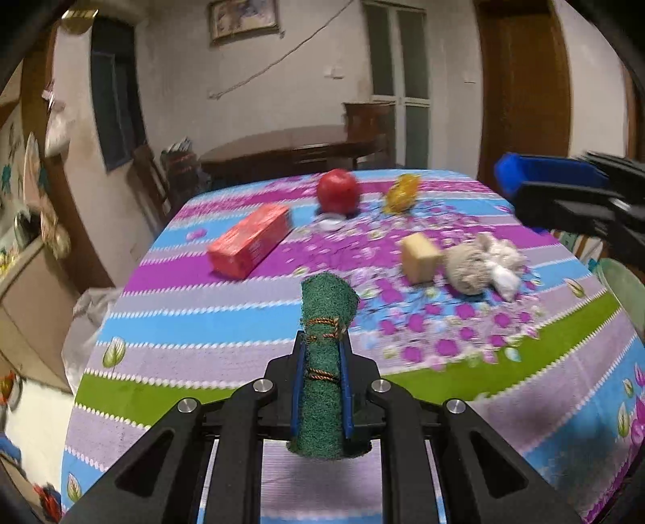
The table located at (201, 322) vs pixel (300, 238): is the first one nearer the camera? (Y/N)
Answer: Y
Tell me how far into the scene pixel (334, 71) sits, measured from the camera. Report lengths in cm.
Answer: 156.5
Distance of pixel (350, 410) from the lens? Report lengths in cm.
Answer: 7.1
How far away from the viewer does pixel (269, 424) sit? Report lengths in cm.
Answer: 6.4
Does the camera see pixel (146, 387) at a greater distance than pixel (344, 144)? (Y/N)
Answer: N
Distance, the table located at (201, 322) to pixel (146, 387)? Report lengths in cm.
Answer: 9.4
the depth at pixel (184, 267)? Report lengths in cm.
Answer: 31.8
